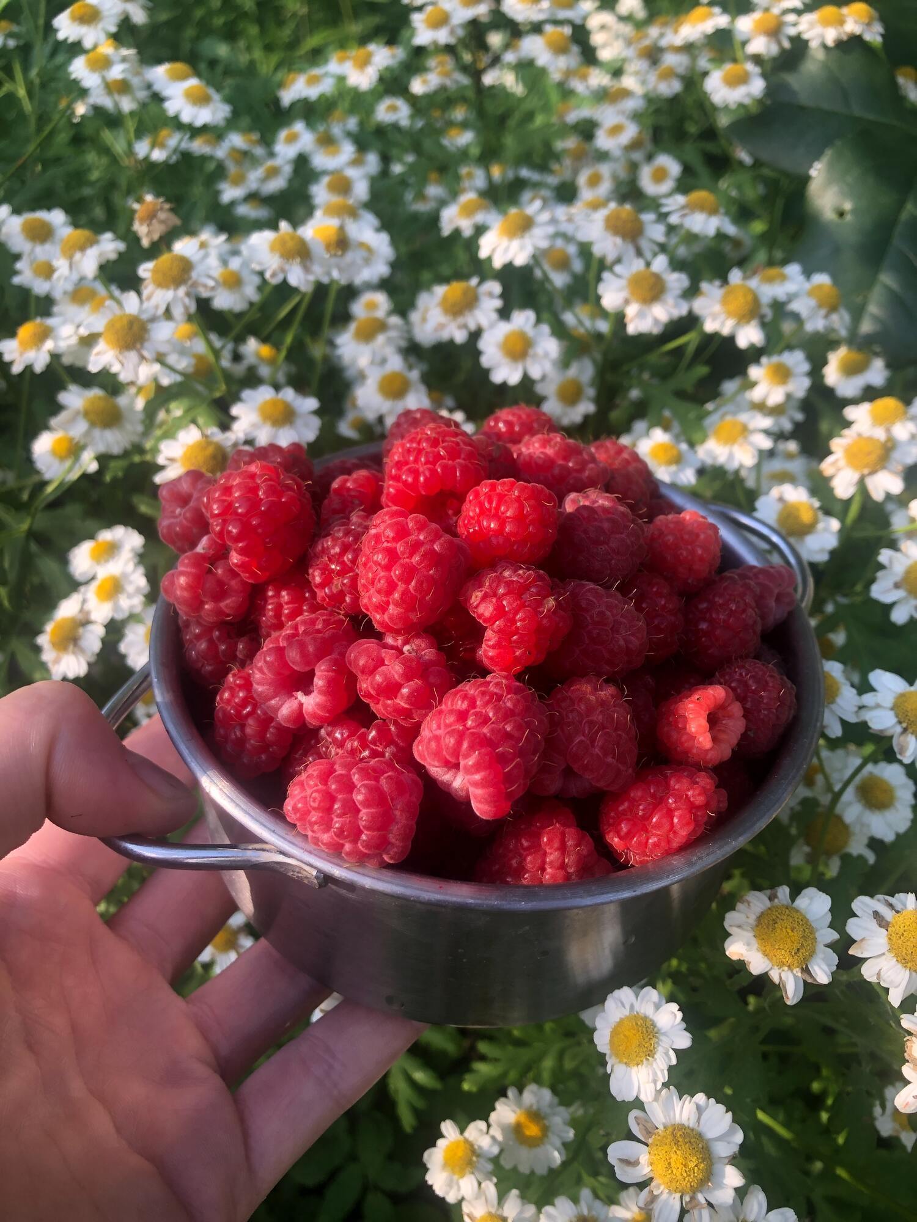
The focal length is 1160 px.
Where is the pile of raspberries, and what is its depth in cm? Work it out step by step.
Pixel: (477, 650)
Edge pixels: (169, 577), (790, 718)
Apparent size = √((790 - 169)² + (718 - 577)²) = 637 px
Real size ≈ 11.2 cm
Depth = focal length · real size / apparent size = 1160 · 11.2 / 637 = 20.4 cm
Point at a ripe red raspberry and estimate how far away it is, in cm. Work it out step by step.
Pixel: (484, 743)
Edge pixels: (464, 800), (506, 676)
Apparent size = √((506 - 464)² + (800 - 676)²) = 131 px
Real size ≈ 2.1 cm
Depth = focal length · real size / apparent size = 1160 · 2.1 / 131 = 18.6 cm
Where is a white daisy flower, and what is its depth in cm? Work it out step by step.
Pixel: (784, 937)
Edge pixels: (736, 905), (832, 970)
Apparent size = √((832 - 736)² + (970 - 905)²) = 116 px
Real size ≈ 2.2 cm
Depth = focal length · real size / apparent size = 1160 · 2.2 / 116 = 22.0 cm
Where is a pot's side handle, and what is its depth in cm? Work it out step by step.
Pixel: (192, 850)
Edge pixels: (101, 711), (309, 885)
Apparent size = √((309 - 101)² + (885 - 711)²) = 271 px
Real size ≈ 4.5 cm
Depth = focal length · real size / apparent size = 1160 · 4.5 / 271 = 19.3 cm
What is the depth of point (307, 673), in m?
0.20
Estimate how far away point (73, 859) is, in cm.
27.4
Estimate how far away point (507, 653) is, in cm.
19.2
